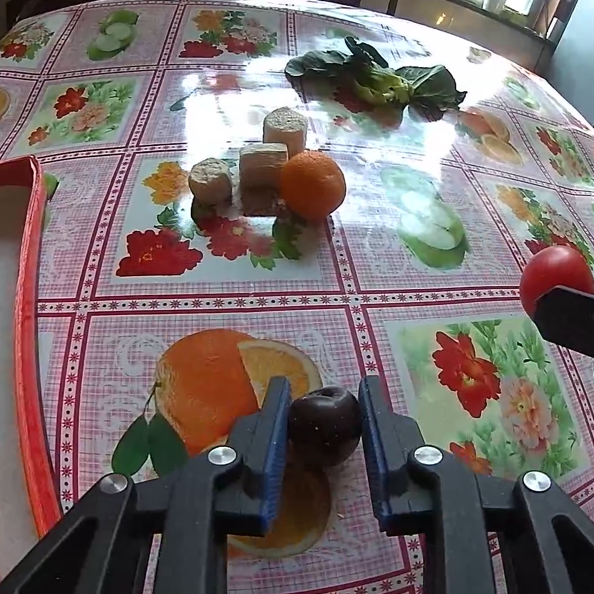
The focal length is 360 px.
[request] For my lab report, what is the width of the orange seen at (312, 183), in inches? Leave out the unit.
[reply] 1.4
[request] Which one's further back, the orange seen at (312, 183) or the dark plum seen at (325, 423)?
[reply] orange
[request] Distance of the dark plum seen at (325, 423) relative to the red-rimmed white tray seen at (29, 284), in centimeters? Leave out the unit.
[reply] 12.8
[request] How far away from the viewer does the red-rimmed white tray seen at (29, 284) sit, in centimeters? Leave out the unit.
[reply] 11.2
